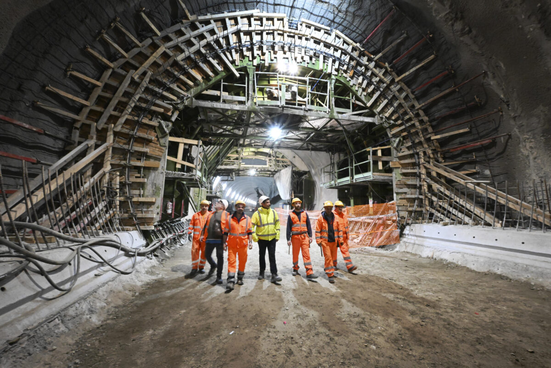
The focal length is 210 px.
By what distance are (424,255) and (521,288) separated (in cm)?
285

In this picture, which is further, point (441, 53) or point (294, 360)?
point (441, 53)

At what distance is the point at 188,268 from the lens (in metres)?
5.57

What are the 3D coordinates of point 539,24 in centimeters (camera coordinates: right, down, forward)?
(632, -381, 511)

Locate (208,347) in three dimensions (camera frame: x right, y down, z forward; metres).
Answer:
(-0.74, 1.79, 2.35)

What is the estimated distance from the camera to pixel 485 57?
6277mm

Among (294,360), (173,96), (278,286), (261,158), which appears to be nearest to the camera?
(294,360)

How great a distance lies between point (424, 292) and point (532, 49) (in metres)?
6.73

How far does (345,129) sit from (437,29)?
4969mm

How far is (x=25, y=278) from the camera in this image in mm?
2338

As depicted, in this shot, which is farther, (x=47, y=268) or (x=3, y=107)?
(x=3, y=107)

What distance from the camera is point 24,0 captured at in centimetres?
378

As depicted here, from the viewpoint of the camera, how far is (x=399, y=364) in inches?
81.7

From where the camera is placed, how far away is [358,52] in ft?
28.1

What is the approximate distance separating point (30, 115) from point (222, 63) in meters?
5.33

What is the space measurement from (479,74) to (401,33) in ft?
9.60

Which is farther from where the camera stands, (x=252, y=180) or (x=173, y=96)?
(x=252, y=180)

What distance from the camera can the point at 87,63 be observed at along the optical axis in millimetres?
5473

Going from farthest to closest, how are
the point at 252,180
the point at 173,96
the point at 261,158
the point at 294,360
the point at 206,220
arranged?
the point at 252,180
the point at 261,158
the point at 173,96
the point at 206,220
the point at 294,360

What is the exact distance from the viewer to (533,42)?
5.31m

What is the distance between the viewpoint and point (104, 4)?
525 centimetres

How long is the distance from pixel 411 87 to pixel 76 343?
11009mm

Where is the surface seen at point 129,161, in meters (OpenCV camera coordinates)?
(-4.09, -0.62, 5.96)
